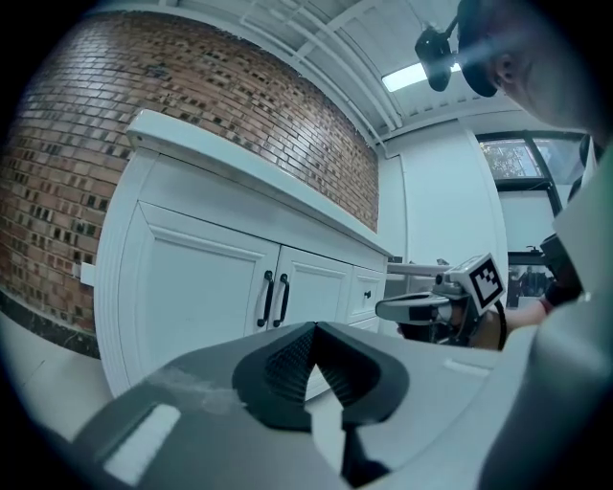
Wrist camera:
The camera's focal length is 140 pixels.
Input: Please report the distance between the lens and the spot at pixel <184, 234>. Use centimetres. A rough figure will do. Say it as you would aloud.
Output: twenty-one centimetres
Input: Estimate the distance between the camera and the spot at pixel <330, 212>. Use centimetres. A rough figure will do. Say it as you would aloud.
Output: thirty-eight centimetres
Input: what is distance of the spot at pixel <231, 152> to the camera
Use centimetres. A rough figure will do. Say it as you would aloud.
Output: twenty-one centimetres
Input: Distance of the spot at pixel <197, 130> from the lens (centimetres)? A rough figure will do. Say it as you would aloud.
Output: seventeen centimetres
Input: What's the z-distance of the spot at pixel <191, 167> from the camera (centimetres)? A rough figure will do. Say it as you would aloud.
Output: twenty centimetres
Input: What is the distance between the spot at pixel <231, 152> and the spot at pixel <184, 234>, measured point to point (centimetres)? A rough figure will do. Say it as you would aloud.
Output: seventeen centimetres
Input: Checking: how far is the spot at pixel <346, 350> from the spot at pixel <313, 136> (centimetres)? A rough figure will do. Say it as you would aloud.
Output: one hundred thirty-six centimetres
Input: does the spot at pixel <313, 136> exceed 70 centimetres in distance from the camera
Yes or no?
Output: yes
